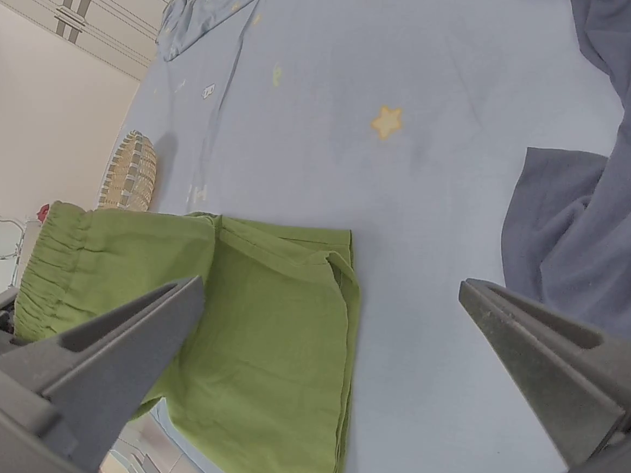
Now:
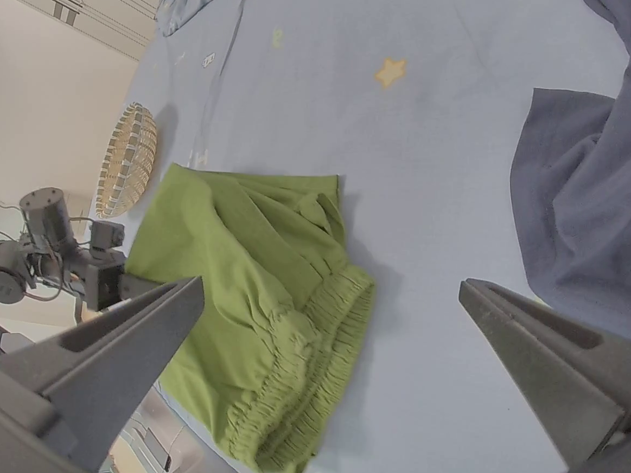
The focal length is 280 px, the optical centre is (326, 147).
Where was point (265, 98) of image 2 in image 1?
[264, 138]
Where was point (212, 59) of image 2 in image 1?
[212, 91]
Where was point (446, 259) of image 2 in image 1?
[438, 312]
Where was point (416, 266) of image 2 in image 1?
[409, 318]
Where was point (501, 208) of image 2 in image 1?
[492, 266]
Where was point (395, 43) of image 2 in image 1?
[392, 92]
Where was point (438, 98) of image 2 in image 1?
[433, 152]
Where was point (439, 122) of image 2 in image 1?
[434, 177]
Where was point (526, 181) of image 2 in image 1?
[516, 242]
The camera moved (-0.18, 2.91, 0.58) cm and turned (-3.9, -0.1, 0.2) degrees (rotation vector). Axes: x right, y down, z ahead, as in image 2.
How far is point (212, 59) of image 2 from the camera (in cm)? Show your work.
In image 1: (212, 91)
Lens distortion: too large to triangulate
Depth ≈ 55.0 cm
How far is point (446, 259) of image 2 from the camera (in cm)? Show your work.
In image 1: (438, 312)
Lens distortion: too large to triangulate
Depth ≈ 17.8 cm
